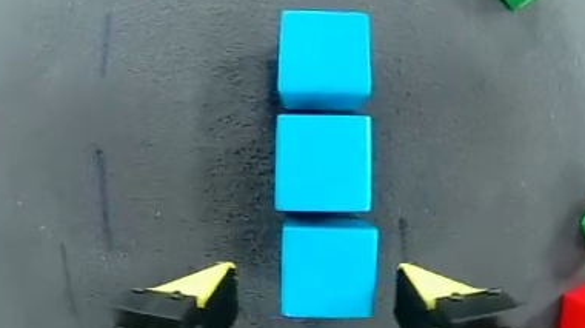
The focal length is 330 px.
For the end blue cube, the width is 3.0 cm.
